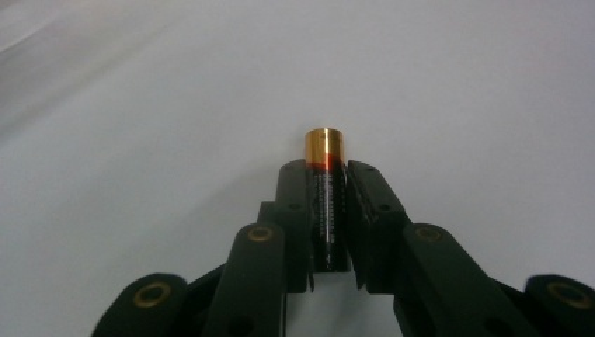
relative depth the point at (x=514, y=223) wrt the glossy cylindrical battery at (x=326, y=204) = 3.4 centimeters.
range to the point at (x=47, y=89) = 11.8 centimeters.
deeper object, the point at (x=331, y=72) vs the point at (x=538, y=38) = The point at (x=538, y=38).
larger camera distance the point at (x=141, y=18) or the point at (x=104, y=187) = The point at (x=141, y=18).
est. distance the glossy cylindrical battery at (x=326, y=204) to the point at (x=47, y=89) = 11.7 centimeters.
depth reading for the point at (x=281, y=56) = 13.6 centimeters.
Euclidean distance the point at (x=141, y=18) to the point at (x=331, y=72) = 8.7 centimeters.
